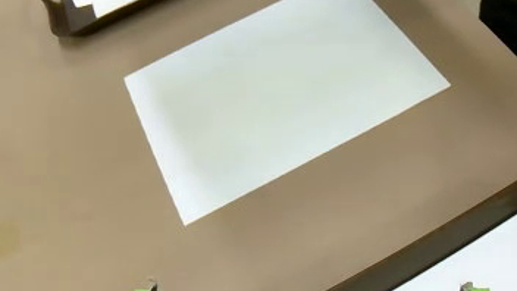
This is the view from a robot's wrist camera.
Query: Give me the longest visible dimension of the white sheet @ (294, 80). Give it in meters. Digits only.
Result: 0.294
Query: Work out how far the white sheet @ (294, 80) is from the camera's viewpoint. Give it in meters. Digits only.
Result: 0.546
